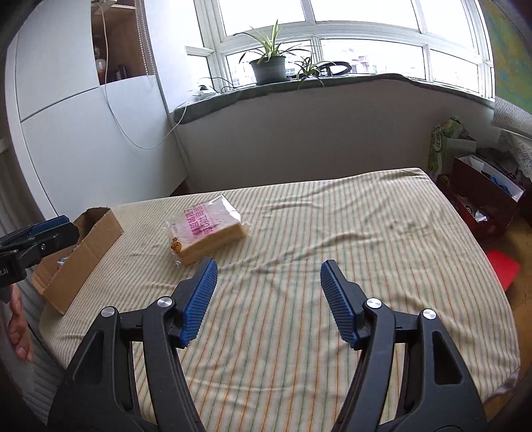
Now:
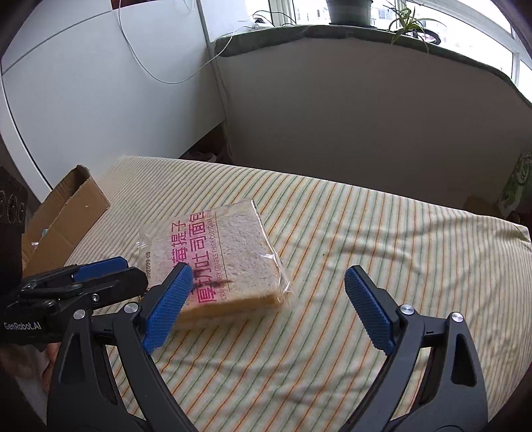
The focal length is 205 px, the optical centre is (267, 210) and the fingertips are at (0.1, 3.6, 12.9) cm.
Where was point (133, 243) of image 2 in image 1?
[152, 241]
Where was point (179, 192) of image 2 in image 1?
[176, 212]
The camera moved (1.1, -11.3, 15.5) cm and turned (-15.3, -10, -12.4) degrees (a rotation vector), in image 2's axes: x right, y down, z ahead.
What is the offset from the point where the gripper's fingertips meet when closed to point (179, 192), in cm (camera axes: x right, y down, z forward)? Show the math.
In image 1: (176, 212)
Lens distortion: small
Without the rotation = (176, 212) rotated by (15.3, 10, 12.4) degrees = (221, 142)
Shift in y = 142 - 192 = -50 px
Pixels from centre = 142 - 210 = -68 px
Depth = (focal length · move down - pixels from centre · move ahead) / shift = (205 · (-11.3) - (-68) · 15.5) / (-50) = (-2316.5 - (-1054)) / (-50) = -1262.5 / (-50) = 25.2 cm
Right of the camera ≈ -11.5 cm
Down from the camera ≈ -2.3 cm
Offset = (right, down, depth) - fingertips = (-11.5, -2.3, 25.2) - (0.1, 3.6, 12.9) = (-11.6, -5.9, 12.3) cm
Would closing now pinch that exact spot? no
